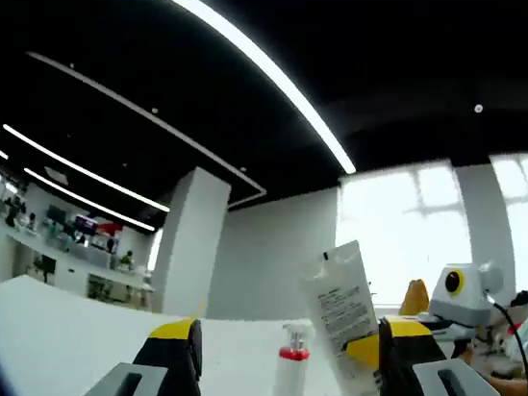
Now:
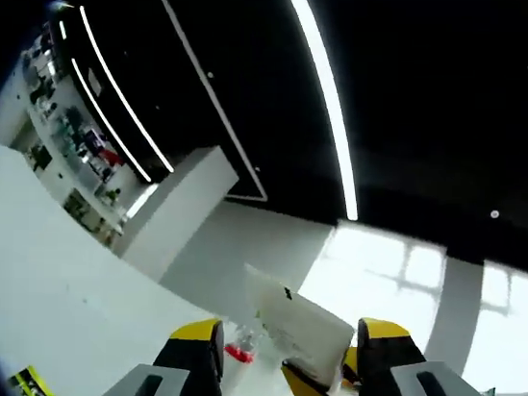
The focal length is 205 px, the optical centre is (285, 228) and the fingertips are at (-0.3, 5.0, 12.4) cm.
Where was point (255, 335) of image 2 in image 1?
[303, 331]
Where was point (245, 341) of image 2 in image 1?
[294, 340]
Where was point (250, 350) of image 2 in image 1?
[302, 346]
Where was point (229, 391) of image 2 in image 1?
[299, 392]
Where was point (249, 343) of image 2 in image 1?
[298, 341]
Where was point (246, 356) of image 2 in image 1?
[301, 353]
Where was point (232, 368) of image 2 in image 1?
[293, 368]
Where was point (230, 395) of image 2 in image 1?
[302, 391]
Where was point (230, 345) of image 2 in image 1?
[283, 349]
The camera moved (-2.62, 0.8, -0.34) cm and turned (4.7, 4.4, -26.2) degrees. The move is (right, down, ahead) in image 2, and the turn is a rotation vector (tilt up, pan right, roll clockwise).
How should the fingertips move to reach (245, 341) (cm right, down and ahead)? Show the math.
Match in image 1: (294, 340)
Lens distortion: large, but it has little effect on this depth
Corrected for the turn = (294, 340) rotated by (-4.7, -4.4, 26.2) degrees = (222, 352)
Disparity in x = 222 - 245 = -23 px
Pixels from centre = 222 - 285 = -63 px
Depth = (focal length * move right - pixels from centre * move ahead) / disparity = (205 * (-2.62) - (-63) * (-0.34)) / (-23) = (-537.1 - 21.42) / (-23) = -558.52 / (-23) = 24.3 cm
Right of the camera ≈ -5.3 cm
Down from the camera ≈ 15.4 cm
From the fingertips = (right, down, depth) - fingertips = (-5.3, 15.4, 24.3) - (-0.3, 5.0, 12.4) = (-5.0, 10.4, 11.9) cm
Between the fingers? no
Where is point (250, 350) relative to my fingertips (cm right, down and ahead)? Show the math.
Match in image 1: (302, 346)
Lens distortion: large, but it has little effect on this depth
Corrected for the turn = (302, 346) rotated by (-4.7, -4.4, 26.2) degrees = (226, 361)
Disparity in x = 226 - 250 = -24 px
Pixels from centre = 226 - 285 = -59 px
Depth = (focal length * move right - pixels from centre * move ahead) / disparity = (205 * (-2.62) - (-59) * (-0.34)) / (-24) = (-537.1 - 20.06) / (-24) = -557.16 / (-24) = 23.2 cm
Right of the camera ≈ -4.6 cm
Down from the camera ≈ 16.1 cm
From the fingertips = (right, down, depth) - fingertips = (-4.6, 16.1, 23.2) - (-0.3, 5.0, 12.4) = (-4.3, 11.1, 10.8) cm
Between the fingers? no
